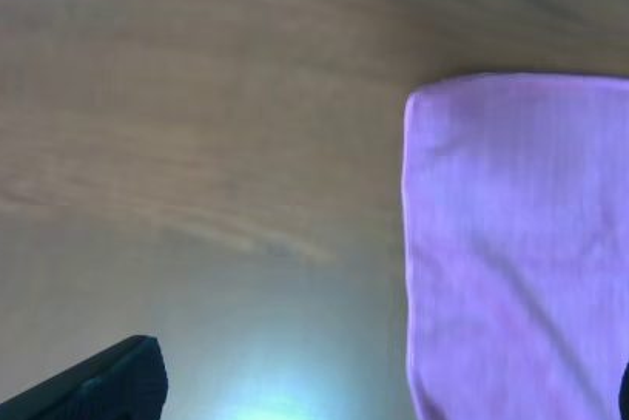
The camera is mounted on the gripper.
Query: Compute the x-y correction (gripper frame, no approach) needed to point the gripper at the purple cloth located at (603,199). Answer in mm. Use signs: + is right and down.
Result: 159, 100
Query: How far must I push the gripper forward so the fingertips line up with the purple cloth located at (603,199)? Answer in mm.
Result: 260
